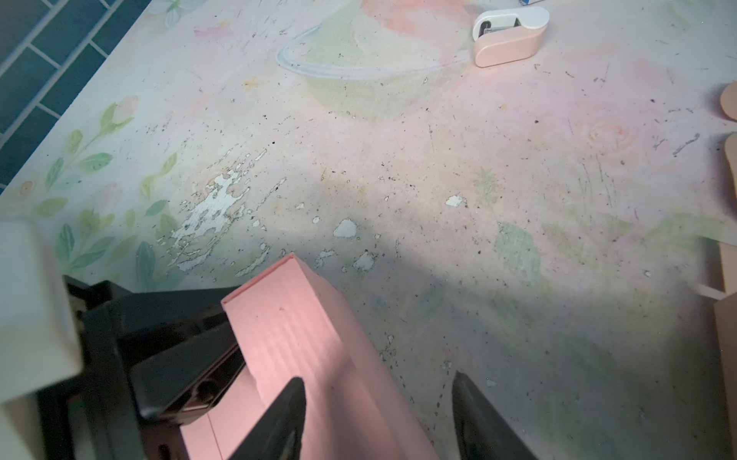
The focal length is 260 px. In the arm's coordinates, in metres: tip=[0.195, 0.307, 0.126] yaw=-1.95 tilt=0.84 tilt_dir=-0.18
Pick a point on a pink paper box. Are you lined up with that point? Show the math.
Pink paper box: at (300, 334)
Where the gripper would land, going straight down: (403, 364)
Gap right in the image ≈ -0.034 m
Gap up in the image ≈ 0.019 m
Image right, in the arm's axes = (cos(yaw), sin(yaw)) = (cos(-1.95), sin(-1.95)) = (-0.370, -0.929)
Image up, in the arm's axes = (-sin(yaw), cos(yaw)) = (0.929, -0.370)
Move = gap right · image right + gap up · image up = -0.034 · (-0.370, -0.929) + 0.019 · (0.929, -0.370) = (0.030, 0.025) m
Target = tip + move = (0.195, 0.307) + (0.030, 0.025) = (0.225, 0.332) m
Distance to move = √(0.030² + 0.025²) = 0.039 m
Lined up (within 0.02 m)? 0.039 ≥ 0.02, so no
